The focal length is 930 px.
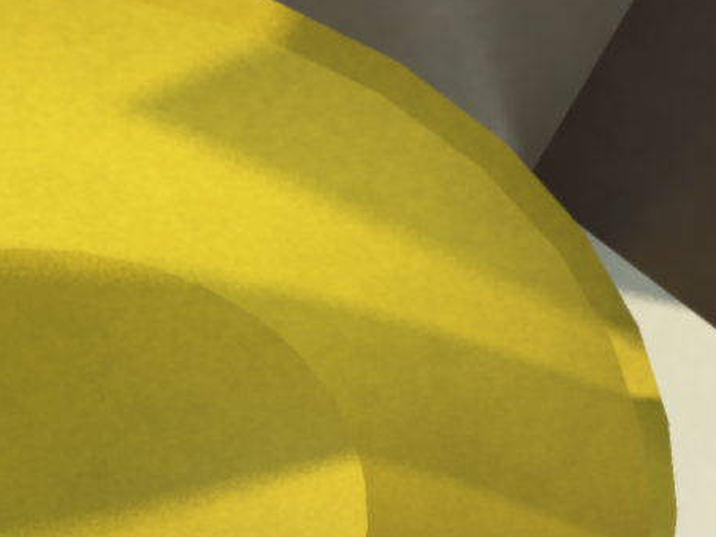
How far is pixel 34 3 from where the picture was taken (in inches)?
2.82

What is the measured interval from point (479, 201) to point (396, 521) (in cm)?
4.9

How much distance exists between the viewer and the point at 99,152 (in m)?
0.087

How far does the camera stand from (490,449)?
0.107 m

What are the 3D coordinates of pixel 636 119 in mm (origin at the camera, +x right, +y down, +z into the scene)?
(28, -15, 95)

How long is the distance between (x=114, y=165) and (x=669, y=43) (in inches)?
2.21

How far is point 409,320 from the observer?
0.100 meters

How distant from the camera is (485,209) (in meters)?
0.087

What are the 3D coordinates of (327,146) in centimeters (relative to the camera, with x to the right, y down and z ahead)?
(-0.3, -1.1, 8.5)

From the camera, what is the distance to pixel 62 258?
97mm

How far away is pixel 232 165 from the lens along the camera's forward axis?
0.088 metres

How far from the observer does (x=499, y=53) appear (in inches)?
4.08

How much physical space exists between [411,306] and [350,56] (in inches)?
1.22

